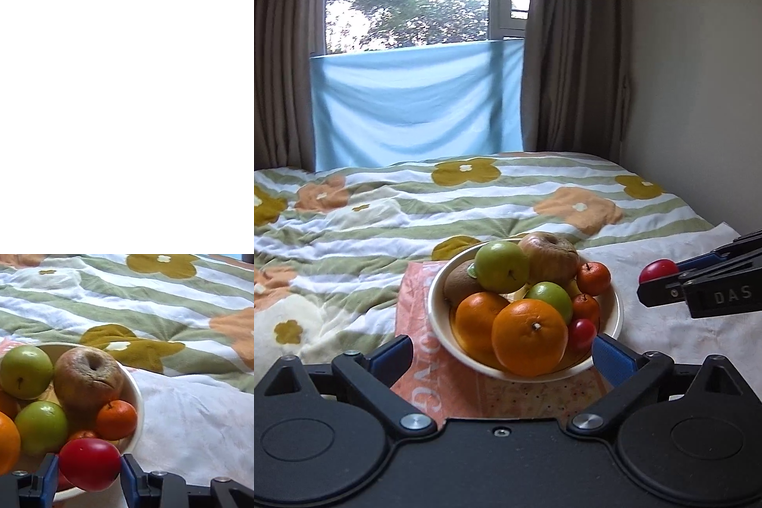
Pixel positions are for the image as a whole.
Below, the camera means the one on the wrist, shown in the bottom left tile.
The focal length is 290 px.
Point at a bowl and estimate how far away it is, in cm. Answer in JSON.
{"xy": [136, 421], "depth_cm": 26.1}
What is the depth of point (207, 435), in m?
0.293
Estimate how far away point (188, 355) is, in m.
0.631
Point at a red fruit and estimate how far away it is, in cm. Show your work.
Pixel: (89, 464)
Edge pixels: (89, 437), (89, 491)
Span in the image = 491 - 437 = 54 px
Real span ~ 2.6 cm
Depth = focal length * real span / span in the image = 290 * 2.6 / 54 = 14.0 cm
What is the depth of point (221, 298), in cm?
81.8
